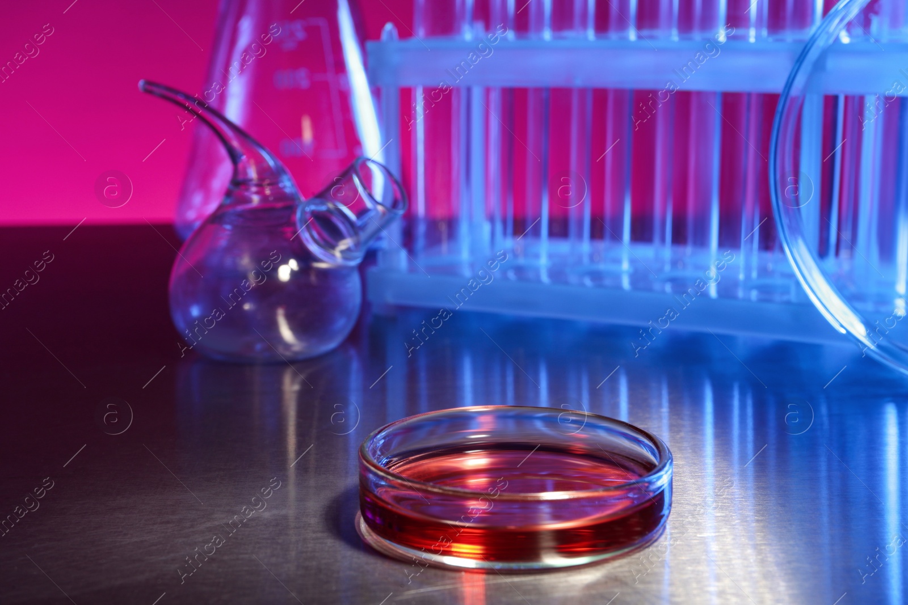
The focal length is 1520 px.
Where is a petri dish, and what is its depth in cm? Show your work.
Position in the image: (511, 487)
Endpoints: (361, 490), (669, 487)
Apparent size = √((669 − 361)² + (490 − 487)²) = 308 px
Real size ≈ 8.7 cm
Depth = focal length × real size ÷ apparent size = 1520 × 8.7 ÷ 308 = 42.9 cm
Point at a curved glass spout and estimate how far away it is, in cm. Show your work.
Position in the image: (231, 140)
Endpoints: (141, 80), (297, 194)
Apparent size = √((297 − 141)² + (194 − 80)²) = 193 px
Real size ≈ 8.0 cm
Depth = focal length × real size ÷ apparent size = 1520 × 8.0 ÷ 193 = 63.0 cm
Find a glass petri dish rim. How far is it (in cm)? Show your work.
Position in the image: (534, 495)
Endpoints: (360, 452), (670, 462)
Apparent size = √((670 − 360)² + (462 − 452)²) = 310 px
Real size ≈ 8.7 cm
Depth = focal length × real size ÷ apparent size = 1520 × 8.7 ÷ 310 = 42.7 cm
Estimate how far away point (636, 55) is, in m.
0.62
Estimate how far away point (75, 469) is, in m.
0.49
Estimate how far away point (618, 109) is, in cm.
64.4
